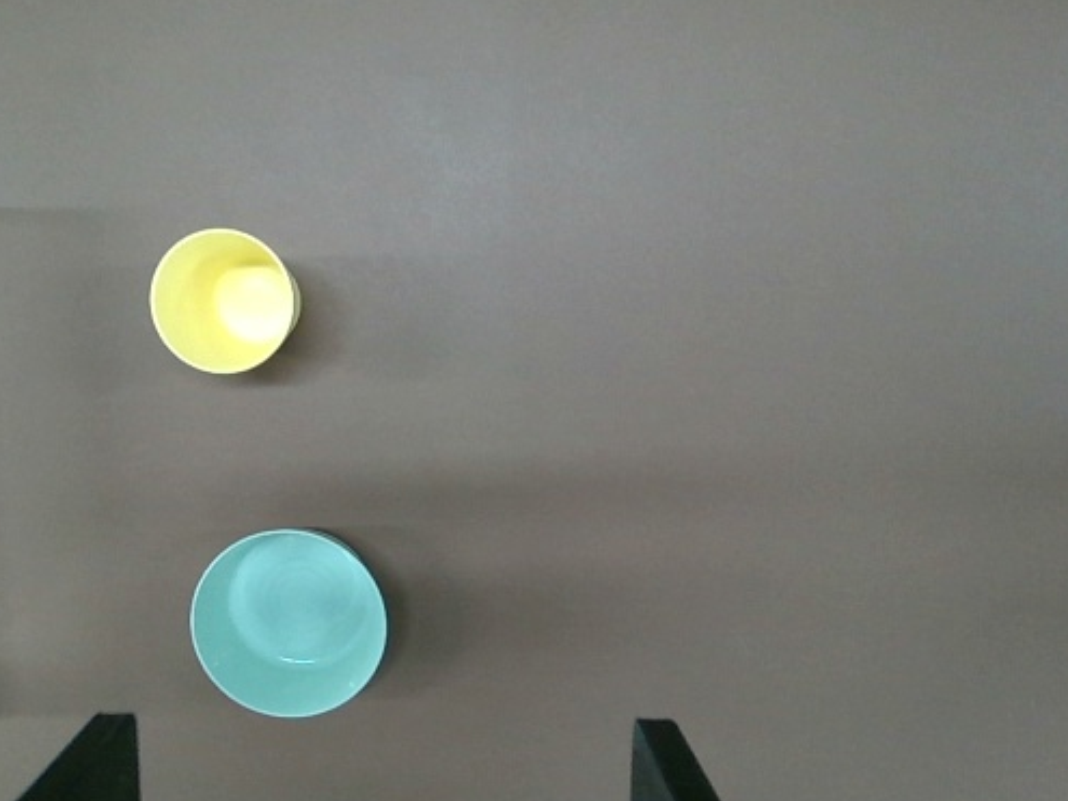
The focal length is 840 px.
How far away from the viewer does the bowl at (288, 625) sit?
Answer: about 22 in
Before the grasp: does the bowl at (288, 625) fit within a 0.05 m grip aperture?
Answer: no
